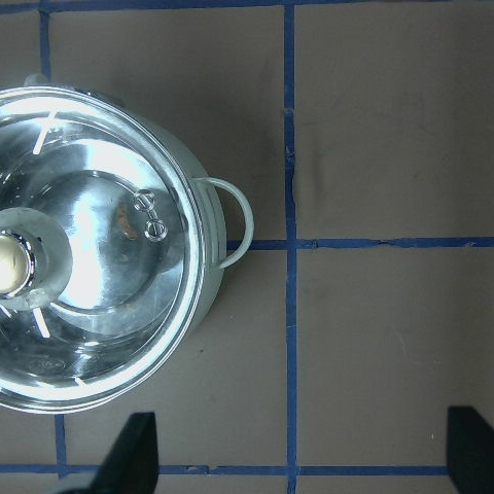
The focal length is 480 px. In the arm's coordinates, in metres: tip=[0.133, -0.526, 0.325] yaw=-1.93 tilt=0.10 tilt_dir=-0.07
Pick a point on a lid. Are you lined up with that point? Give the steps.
Lid: at (66, 247)
Where the gripper would land: (286, 298)
Offset right in the picture ≈ -0.149 m
Offset up in the picture ≈ 0.057 m
Picture right, in the arm's axes = (cos(yaw), sin(yaw)) = (cos(-1.93), sin(-1.93)) = (-0.352, -0.936)
Picture up, in the arm's axes = (-sin(yaw), cos(yaw)) = (0.936, -0.352)
Move = offset right * picture right + offset up * picture up = -0.149 * (-0.352, -0.936) + 0.057 * (0.936, -0.352) = (0.106, 0.119) m
New position = tip + move = (0.133, -0.526) + (0.106, 0.119) = (0.239, -0.407) m
Length of the move = sqrt(0.106^2 + 0.119^2) = 0.159 m
Lined up (within 0.02 m)? 0.159 >= 0.02, so no
